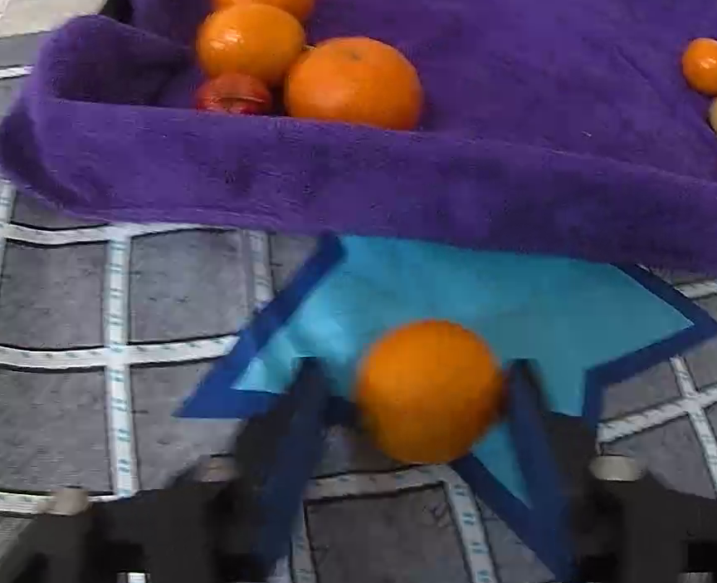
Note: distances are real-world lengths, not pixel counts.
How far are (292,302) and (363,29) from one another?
0.405 ft

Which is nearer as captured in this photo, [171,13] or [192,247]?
[192,247]

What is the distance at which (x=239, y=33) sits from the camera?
0.144 meters

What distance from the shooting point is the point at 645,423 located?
13.2cm

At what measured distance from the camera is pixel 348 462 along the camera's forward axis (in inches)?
4.68

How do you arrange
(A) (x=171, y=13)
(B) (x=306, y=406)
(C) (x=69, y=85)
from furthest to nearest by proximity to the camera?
1. (A) (x=171, y=13)
2. (C) (x=69, y=85)
3. (B) (x=306, y=406)

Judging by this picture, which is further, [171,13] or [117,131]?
[171,13]

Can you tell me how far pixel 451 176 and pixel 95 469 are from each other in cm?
11.7

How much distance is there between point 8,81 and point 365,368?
6.97 inches

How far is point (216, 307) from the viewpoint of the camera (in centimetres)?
13.3

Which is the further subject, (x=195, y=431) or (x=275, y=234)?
(x=275, y=234)

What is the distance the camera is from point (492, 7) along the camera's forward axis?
0.215m

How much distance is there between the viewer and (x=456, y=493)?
11.8 centimetres

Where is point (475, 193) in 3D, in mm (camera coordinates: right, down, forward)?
(31, -26, 131)

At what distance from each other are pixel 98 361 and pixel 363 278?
0.077 metres

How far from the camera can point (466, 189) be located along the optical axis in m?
0.130

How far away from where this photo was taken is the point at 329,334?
13.4 centimetres

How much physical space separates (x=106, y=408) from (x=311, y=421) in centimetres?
5.9

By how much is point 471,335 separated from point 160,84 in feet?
0.435

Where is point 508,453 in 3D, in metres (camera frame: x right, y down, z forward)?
(0.038, 0.043, 0.125)

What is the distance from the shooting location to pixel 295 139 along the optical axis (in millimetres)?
120

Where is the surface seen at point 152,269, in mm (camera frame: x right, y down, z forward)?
(-58, -5, 135)

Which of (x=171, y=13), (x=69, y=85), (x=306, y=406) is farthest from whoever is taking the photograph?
(x=171, y=13)
